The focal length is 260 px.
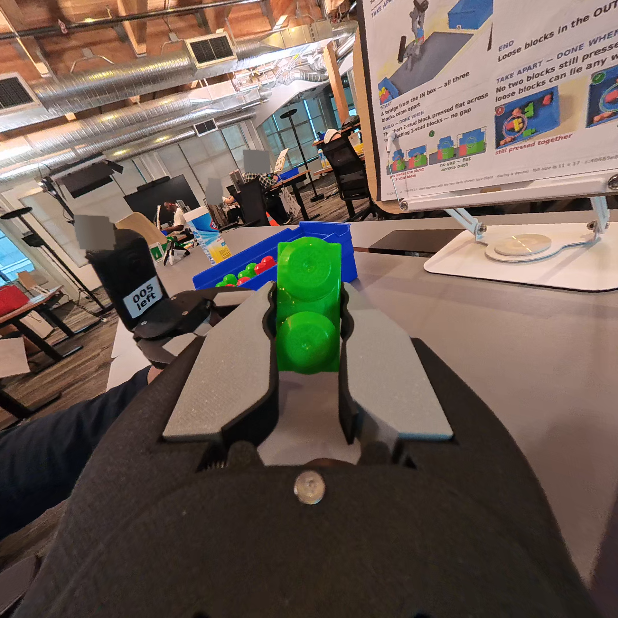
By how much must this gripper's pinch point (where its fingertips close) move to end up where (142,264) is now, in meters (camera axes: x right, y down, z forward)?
(-0.156, -0.027, 0.090)

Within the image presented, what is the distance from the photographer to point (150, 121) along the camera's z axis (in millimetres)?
4843

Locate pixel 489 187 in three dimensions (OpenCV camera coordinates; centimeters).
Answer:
(19.2, -12.9, 27.5)

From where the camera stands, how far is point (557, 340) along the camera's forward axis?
24.1cm

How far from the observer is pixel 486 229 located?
1.485 feet

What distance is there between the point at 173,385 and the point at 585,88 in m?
0.346

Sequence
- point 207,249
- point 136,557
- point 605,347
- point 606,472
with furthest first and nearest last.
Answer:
point 207,249 > point 605,347 > point 606,472 > point 136,557

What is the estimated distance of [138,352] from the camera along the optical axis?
1.949ft

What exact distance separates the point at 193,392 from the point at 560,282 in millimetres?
389

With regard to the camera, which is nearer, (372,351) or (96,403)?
(372,351)

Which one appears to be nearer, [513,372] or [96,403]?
[513,372]

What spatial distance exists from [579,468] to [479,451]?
182 millimetres

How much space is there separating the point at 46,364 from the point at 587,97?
192.82 inches

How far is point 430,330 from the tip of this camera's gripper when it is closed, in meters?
0.220

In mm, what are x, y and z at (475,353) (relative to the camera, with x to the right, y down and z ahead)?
(168, 45, 262)

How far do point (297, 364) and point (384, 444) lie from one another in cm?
5.4

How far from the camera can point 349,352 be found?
0.089 m

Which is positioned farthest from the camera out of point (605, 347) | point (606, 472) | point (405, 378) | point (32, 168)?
point (32, 168)

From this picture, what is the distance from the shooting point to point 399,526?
4.5 centimetres

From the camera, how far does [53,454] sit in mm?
284

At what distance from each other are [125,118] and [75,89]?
156.8 cm

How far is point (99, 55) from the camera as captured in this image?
3.443 meters

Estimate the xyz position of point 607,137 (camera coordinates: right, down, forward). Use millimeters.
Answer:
(233, -134, 202)

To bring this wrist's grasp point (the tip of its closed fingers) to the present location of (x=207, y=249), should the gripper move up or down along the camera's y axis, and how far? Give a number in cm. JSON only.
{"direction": "up", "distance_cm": 19.7}

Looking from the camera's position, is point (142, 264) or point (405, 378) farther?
point (142, 264)

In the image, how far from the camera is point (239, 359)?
8.4 centimetres

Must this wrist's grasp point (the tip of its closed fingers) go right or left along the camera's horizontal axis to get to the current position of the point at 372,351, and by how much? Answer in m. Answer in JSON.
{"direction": "right", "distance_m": 0.022}
